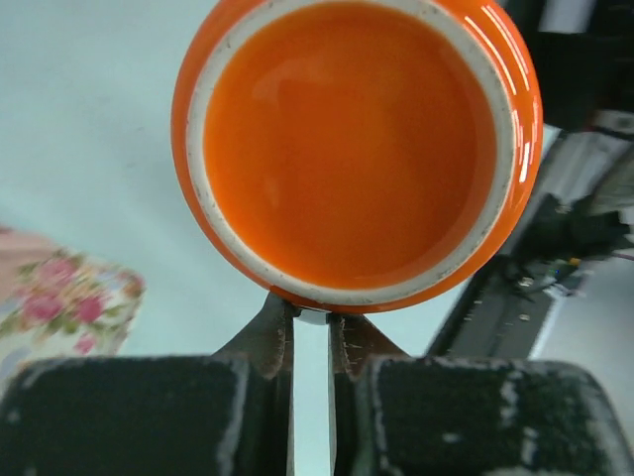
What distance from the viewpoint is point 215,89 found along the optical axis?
77mm

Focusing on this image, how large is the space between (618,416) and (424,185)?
0.758 m

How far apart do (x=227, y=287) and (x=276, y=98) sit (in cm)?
38.7

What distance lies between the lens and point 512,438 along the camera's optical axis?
30 mm

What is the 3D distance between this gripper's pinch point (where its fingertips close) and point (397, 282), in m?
0.064

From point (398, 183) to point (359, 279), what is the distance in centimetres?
2.5

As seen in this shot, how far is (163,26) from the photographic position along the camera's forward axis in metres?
0.496

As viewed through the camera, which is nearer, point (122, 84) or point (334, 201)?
point (334, 201)

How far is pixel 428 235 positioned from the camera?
8.6cm

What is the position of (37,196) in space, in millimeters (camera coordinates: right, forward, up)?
(-294, 398, 46)

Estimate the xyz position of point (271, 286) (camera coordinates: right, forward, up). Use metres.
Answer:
(-0.012, 0.098, -0.011)

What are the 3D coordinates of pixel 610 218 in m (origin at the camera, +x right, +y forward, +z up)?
(0.379, 0.500, 0.029)

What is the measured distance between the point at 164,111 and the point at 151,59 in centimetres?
7.3

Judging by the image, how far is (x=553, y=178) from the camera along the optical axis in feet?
2.246

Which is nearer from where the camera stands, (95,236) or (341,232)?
(341,232)

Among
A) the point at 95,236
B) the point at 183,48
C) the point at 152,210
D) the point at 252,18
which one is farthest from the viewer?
the point at 183,48

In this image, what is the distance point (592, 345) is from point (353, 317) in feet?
2.313

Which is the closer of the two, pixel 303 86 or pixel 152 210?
pixel 303 86

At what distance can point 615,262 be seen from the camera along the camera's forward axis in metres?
0.703

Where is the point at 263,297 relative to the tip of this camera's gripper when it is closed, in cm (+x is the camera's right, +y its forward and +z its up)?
(-6.6, 30.7, -4.9)

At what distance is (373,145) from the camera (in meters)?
0.081

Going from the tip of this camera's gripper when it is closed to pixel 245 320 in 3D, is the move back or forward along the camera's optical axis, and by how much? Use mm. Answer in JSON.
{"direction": "forward", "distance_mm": 294}

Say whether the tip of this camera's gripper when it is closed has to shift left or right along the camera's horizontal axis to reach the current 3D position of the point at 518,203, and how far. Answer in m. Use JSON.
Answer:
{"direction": "right", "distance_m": 0.043}

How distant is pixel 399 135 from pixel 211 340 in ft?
1.294

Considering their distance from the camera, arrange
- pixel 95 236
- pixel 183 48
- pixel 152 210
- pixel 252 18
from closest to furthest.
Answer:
pixel 252 18 → pixel 95 236 → pixel 152 210 → pixel 183 48

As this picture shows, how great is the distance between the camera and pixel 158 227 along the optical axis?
1.423ft

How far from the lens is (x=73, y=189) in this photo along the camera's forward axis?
412mm
